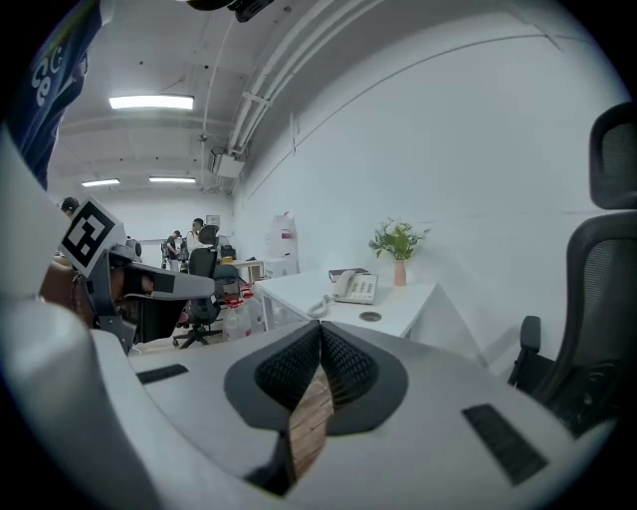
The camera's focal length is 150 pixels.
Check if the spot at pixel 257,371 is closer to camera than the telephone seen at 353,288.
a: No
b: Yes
b
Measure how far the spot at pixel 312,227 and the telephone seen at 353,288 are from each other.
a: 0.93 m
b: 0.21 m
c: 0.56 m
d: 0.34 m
a
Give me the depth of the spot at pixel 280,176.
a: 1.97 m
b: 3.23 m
a
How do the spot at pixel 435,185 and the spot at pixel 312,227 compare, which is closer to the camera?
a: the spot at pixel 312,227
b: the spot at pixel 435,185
b
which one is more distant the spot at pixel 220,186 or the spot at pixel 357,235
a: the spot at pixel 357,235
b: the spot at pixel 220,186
b
